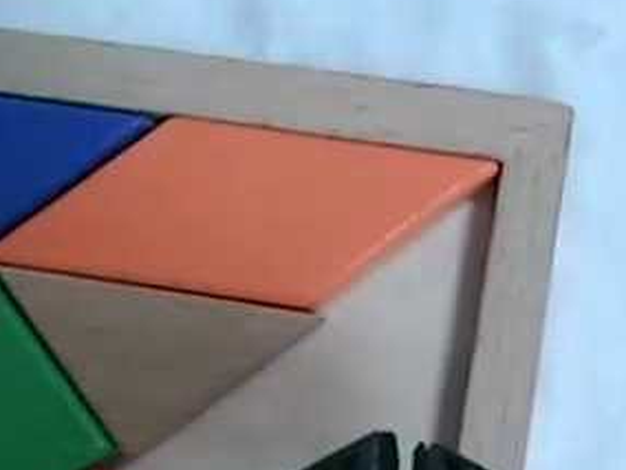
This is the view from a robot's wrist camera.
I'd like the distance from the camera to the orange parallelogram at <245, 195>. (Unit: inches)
The depth is 6.2 inches.
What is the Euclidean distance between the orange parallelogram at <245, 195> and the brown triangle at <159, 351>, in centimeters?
About 2.7 centimeters, straight-line.
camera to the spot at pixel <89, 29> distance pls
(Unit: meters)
It's about 0.174 meters away.
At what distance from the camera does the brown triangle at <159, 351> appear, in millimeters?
It's roughly 153 millimeters from the lens.
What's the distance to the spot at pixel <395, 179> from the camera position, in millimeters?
Looks like 155 millimeters.
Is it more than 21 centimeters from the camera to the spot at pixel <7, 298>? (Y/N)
N
